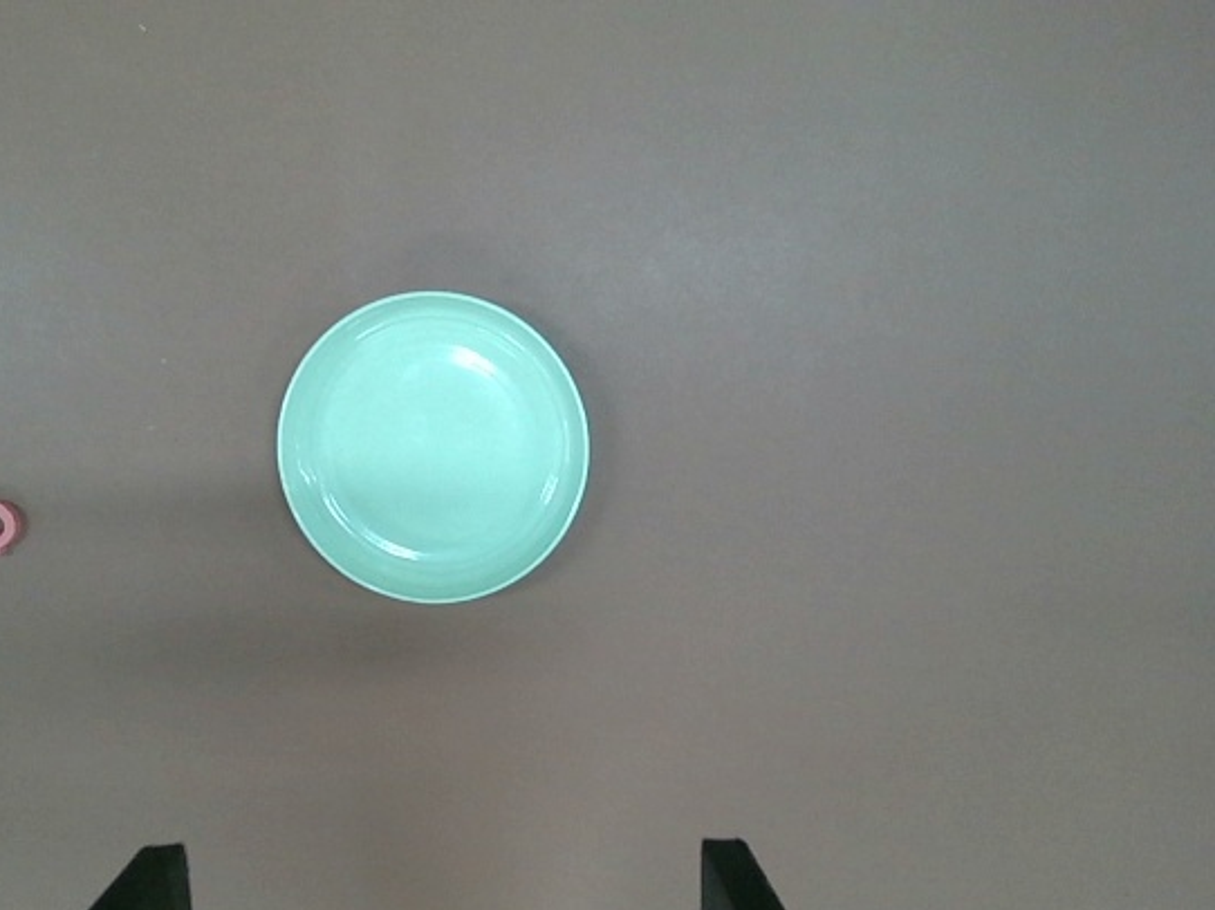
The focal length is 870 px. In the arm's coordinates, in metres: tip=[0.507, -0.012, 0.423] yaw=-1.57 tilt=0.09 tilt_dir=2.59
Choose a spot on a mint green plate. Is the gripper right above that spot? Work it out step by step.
Mint green plate: at (431, 449)
Going straight down, the gripper lands at: (509, 509)
Gap right in the picture ≈ -0.051 m
Gap up in the picture ≈ 0.041 m
Picture right, in the arm's axes = (cos(yaw), sin(yaw)) = (cos(-1.57), sin(-1.57)) = (0.001, -1.000)
Picture up, in the arm's axes = (-sin(yaw), cos(yaw)) = (1.000, 0.001)
Move = gap right × picture right + gap up × picture up = -0.051 × (0.001, -1.000) + 0.041 × (1.000, 0.001) = (0.041, 0.051) m
Goal = tip + move = (0.507, -0.012) + (0.041, 0.051) = (0.548, 0.039) m
Distance to move = √(0.041² + 0.051²) = 0.065 m
Lined up (within 0.02 m)? 0.065 ≥ 0.02, so no
